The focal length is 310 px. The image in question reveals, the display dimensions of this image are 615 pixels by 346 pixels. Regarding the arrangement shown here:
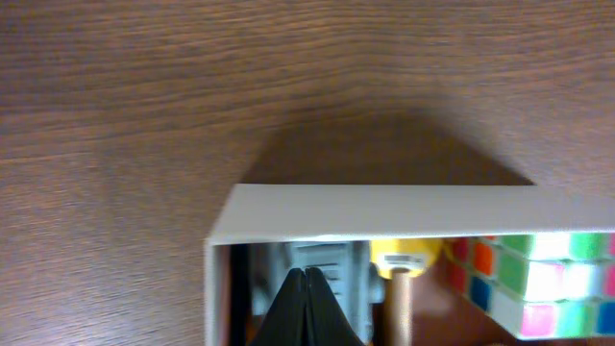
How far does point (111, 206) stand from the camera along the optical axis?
16.6 centimetres

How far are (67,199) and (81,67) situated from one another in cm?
6.9

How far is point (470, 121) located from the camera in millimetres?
188

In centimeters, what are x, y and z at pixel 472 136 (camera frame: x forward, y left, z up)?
(19.0, -10.0, 2.2)

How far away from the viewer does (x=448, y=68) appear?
0.183m

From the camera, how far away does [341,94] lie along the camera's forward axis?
17.6 centimetres

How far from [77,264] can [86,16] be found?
129 millimetres

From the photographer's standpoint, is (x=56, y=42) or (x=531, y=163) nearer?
(x=56, y=42)

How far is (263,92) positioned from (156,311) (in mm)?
137

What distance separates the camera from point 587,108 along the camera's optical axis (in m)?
0.198

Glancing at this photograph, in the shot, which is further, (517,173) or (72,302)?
(517,173)

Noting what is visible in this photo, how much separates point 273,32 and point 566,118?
0.191 metres

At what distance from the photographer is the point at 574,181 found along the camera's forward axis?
0.665ft

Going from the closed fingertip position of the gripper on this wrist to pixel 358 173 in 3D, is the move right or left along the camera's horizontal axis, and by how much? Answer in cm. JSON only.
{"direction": "right", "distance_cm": 3.0}

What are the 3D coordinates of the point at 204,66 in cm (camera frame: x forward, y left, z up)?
(16.5, 5.5, 5.7)

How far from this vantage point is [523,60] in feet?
0.620

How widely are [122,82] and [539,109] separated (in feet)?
0.800

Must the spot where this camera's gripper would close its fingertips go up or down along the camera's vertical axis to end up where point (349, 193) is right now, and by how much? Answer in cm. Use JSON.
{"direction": "up", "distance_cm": 2.4}

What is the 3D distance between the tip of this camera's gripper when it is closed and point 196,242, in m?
0.101

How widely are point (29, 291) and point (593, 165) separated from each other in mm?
346

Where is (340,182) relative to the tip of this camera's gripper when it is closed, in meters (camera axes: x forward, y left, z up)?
(0.086, -0.019, 0.029)

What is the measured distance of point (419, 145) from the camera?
0.610 ft

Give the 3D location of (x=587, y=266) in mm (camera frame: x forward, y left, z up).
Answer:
(129, -117, -39)

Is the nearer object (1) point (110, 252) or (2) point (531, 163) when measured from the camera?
(1) point (110, 252)

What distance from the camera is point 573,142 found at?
200 mm
